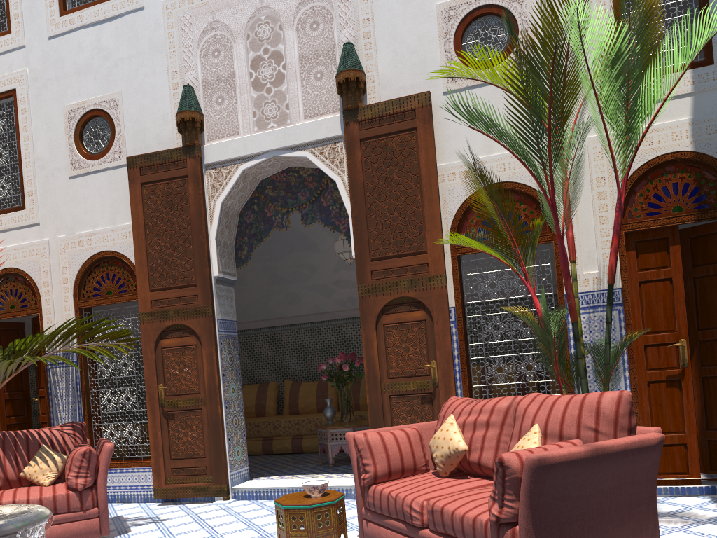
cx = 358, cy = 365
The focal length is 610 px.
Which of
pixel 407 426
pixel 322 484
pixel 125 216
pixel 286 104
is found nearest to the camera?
pixel 322 484

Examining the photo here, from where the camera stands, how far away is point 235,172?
428cm

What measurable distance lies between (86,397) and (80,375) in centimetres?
17

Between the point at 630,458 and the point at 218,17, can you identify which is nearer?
the point at 630,458

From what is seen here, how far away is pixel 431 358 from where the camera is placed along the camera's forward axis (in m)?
3.82

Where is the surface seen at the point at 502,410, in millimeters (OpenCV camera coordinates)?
(634, 198, 2701)

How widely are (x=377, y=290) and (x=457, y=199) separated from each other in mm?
748

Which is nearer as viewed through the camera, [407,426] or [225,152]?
[407,426]

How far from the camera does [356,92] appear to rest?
3.91m

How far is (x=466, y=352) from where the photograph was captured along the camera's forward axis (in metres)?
3.86

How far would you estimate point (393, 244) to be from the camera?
3.87 meters

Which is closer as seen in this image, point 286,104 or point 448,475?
point 448,475

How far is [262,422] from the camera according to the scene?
607 centimetres

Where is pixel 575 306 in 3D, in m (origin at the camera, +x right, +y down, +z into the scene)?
(0.99, -0.27, 2.81)

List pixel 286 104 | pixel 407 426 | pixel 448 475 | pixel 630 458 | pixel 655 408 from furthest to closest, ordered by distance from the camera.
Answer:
pixel 286 104
pixel 655 408
pixel 407 426
pixel 448 475
pixel 630 458

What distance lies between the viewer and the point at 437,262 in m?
3.78

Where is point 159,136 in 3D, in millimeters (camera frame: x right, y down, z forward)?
(-1457, -1674, 4485)

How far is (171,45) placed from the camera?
443cm

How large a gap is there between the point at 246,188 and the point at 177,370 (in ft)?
4.61

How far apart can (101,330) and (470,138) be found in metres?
2.55

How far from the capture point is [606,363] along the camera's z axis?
282 centimetres

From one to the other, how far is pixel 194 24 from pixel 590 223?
10.1 ft

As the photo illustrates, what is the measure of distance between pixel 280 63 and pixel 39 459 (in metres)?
2.99
